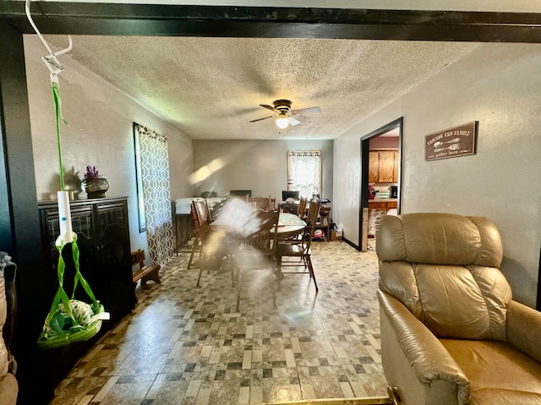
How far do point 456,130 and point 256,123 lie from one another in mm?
3015

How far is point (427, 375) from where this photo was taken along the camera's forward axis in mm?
837

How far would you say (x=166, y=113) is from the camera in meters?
3.48

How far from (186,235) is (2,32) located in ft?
13.3

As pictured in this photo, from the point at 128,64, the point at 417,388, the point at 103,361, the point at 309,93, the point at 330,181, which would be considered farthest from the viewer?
the point at 330,181

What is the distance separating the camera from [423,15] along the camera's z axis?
1130mm

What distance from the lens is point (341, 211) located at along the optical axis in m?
5.08

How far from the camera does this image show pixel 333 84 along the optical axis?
8.16 feet

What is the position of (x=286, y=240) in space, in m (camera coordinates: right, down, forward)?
(0.27, 0.63, 3.50)

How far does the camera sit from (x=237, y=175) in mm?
5637

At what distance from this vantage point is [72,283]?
1.61 m

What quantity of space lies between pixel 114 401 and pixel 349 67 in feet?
10.4

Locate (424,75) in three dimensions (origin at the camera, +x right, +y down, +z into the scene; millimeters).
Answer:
(1640, -1353, 2273)

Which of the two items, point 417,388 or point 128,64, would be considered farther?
point 128,64

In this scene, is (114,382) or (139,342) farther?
(139,342)

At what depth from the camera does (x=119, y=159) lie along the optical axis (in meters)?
2.61

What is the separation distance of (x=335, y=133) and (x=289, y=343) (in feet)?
14.7

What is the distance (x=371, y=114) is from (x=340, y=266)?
256 centimetres

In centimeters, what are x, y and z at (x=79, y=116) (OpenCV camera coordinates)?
(-183, -83, 205)

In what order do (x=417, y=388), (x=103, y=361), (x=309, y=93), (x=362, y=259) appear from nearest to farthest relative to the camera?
(x=417, y=388) < (x=103, y=361) < (x=309, y=93) < (x=362, y=259)

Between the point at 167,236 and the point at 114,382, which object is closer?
the point at 114,382

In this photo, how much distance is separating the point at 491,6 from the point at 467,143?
97cm

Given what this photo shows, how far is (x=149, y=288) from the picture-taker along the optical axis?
107 inches
